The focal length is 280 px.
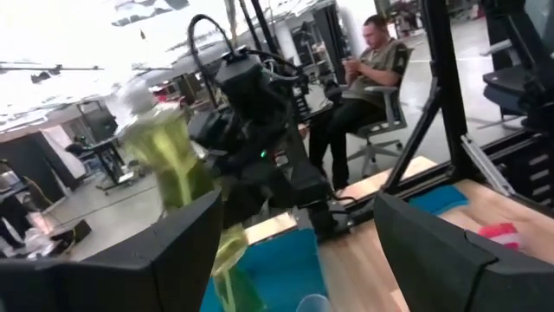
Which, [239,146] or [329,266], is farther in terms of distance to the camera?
[329,266]

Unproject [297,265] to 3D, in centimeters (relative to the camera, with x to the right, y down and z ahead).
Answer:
(4.1, 24.3, 63.6)

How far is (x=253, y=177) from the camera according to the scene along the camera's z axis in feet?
1.060

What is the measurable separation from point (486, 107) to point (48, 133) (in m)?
6.242

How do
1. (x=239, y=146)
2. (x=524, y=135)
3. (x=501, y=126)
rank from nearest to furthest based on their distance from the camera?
1. (x=239, y=146)
2. (x=524, y=135)
3. (x=501, y=126)

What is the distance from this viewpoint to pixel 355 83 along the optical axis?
2.192 metres

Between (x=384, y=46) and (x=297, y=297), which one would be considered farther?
(x=384, y=46)

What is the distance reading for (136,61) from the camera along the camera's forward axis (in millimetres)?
4872

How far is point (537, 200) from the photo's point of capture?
722 millimetres

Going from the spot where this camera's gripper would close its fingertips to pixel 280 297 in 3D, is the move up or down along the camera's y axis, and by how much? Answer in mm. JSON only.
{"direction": "down", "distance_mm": 263}

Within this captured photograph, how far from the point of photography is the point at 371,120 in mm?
2195

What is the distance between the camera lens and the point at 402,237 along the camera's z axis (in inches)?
3.41

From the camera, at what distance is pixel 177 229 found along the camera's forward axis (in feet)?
0.239

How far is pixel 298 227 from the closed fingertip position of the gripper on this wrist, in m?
0.609

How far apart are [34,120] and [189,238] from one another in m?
6.031

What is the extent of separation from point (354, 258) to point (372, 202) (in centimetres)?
16.8

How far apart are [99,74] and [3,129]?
5.271 feet

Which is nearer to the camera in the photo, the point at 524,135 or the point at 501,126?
the point at 524,135

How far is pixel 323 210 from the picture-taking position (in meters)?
0.667

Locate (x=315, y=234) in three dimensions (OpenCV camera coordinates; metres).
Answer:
(0.089, 0.184, 0.685)

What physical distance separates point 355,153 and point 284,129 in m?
2.359

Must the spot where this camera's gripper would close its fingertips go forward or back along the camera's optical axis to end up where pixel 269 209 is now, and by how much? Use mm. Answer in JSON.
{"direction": "forward", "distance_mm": 224}

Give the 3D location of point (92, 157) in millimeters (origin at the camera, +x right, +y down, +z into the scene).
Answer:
(-3401, -28, 5056)

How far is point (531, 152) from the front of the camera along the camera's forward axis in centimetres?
69.3

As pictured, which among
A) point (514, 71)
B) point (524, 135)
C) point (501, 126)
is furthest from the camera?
point (501, 126)

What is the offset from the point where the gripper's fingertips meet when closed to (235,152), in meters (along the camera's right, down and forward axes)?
(-0.063, -0.027, 0.237)
